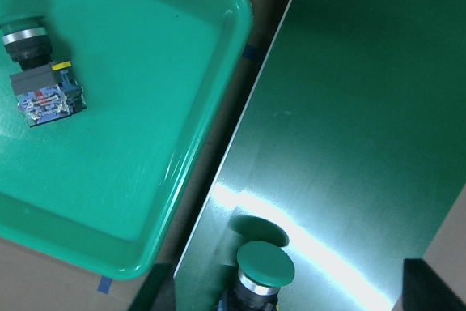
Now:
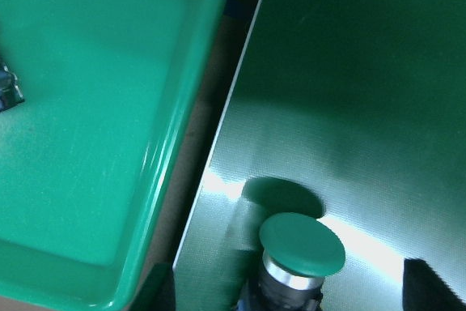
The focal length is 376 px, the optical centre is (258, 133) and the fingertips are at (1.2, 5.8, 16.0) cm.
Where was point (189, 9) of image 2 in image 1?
[216, 53]
